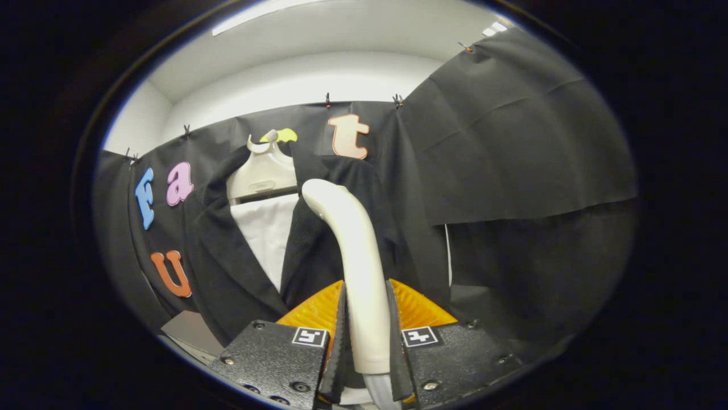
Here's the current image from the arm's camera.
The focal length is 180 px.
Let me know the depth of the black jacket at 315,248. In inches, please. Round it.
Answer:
9 in
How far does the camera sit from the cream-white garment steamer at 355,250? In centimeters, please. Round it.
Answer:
13 cm
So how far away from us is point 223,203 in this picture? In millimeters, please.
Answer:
214 mm
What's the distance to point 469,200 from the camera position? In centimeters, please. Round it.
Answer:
56 cm
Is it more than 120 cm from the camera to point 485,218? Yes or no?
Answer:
no
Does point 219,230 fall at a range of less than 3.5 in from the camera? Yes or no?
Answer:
no
